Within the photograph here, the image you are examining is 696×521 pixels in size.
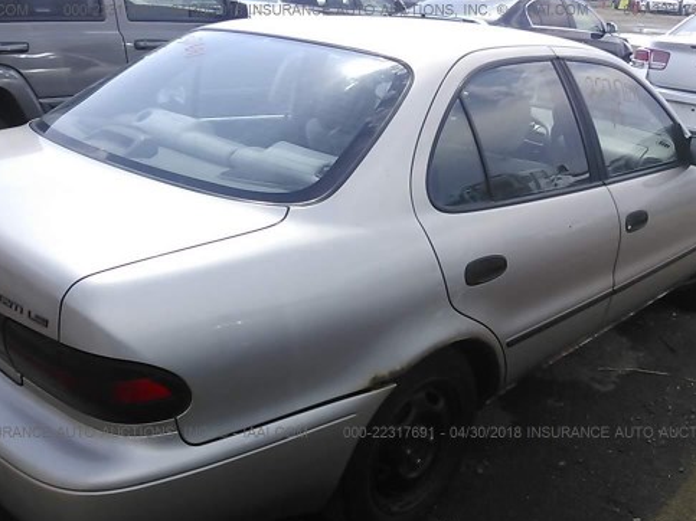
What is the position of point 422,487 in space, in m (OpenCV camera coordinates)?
(0.25, 0.77, 2.51)

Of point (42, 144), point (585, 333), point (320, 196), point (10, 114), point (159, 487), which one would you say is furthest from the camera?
point (10, 114)

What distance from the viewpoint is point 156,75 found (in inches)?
110

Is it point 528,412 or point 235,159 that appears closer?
point 235,159

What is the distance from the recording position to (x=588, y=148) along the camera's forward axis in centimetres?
294

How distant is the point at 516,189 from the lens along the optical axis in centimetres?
259

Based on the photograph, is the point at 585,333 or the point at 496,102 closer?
the point at 496,102

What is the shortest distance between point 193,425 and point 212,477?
144 mm

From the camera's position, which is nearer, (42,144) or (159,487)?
(159,487)

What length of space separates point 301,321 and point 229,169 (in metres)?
0.63

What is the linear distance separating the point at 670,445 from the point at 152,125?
7.87 ft

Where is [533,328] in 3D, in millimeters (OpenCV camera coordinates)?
(663, 244, 2658)

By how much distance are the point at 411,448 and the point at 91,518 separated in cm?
107

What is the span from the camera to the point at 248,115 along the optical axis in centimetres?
244

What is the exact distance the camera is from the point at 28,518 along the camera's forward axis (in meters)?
1.78

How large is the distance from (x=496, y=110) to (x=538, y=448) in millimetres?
1357

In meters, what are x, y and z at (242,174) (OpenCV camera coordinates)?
(-0.31, -0.25, 2.19)

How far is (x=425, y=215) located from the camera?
7.25 ft

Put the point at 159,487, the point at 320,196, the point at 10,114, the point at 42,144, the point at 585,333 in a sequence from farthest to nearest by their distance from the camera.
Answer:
1. the point at 10,114
2. the point at 585,333
3. the point at 42,144
4. the point at 320,196
5. the point at 159,487

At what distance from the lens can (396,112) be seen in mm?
2260

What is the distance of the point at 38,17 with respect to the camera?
4946 millimetres

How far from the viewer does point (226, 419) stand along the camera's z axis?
1.76 m

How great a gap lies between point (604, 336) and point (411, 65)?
2203mm
